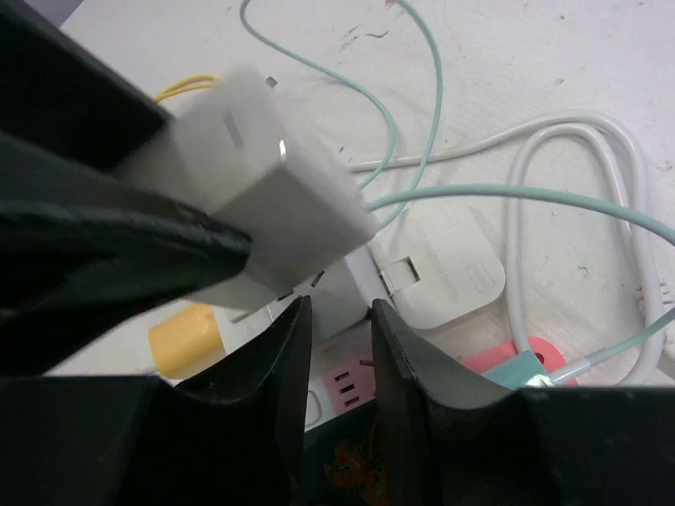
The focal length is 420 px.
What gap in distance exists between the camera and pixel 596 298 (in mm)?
204

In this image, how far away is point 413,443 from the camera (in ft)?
0.201

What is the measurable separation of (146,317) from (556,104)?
293 mm

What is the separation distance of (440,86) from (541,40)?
0.065m

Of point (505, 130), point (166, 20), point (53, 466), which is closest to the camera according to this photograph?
point (53, 466)

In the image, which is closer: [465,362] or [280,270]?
[280,270]

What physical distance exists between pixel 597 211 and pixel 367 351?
0.460 ft

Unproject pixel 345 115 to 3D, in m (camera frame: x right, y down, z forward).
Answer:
(0.000, -0.097, 0.279)

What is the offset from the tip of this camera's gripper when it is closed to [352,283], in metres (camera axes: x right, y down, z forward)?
(0.004, -0.009, 0.005)

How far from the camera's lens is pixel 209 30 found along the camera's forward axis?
345 mm

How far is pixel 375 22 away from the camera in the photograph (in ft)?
0.961

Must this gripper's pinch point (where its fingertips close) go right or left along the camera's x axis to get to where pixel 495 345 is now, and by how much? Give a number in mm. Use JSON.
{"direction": "right", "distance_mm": 78}

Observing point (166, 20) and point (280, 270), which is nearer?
point (280, 270)

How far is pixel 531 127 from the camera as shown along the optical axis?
0.236 metres

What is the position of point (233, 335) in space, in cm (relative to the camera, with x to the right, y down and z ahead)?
(-4.5, 3.0, 16.4)

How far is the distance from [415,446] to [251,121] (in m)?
0.072

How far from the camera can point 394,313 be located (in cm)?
12.7

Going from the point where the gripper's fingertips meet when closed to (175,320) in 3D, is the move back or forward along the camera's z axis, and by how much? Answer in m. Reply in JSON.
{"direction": "forward", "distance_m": 0.041}

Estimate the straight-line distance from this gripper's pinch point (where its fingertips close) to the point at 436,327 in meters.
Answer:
0.091

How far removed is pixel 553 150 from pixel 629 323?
0.327 feet

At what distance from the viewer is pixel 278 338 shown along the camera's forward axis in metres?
0.103

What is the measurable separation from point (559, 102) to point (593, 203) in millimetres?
65

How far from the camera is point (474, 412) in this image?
0.043 metres

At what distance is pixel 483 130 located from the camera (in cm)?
24.6

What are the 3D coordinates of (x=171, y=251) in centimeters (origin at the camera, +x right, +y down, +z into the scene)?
(-3.3, -0.2, 7.9)

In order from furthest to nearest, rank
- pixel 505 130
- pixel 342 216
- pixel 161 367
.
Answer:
pixel 505 130
pixel 161 367
pixel 342 216

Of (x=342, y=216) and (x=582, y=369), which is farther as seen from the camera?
(x=582, y=369)
